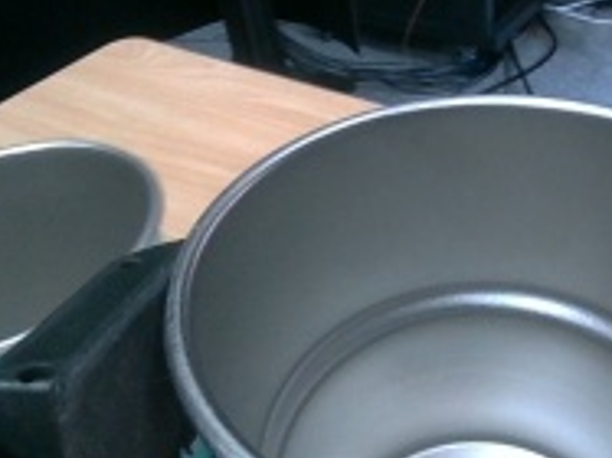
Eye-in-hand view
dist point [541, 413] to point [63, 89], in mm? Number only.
562
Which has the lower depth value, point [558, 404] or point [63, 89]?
point [558, 404]
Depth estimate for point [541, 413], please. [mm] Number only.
123
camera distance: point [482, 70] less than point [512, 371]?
no
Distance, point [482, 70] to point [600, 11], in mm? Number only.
458
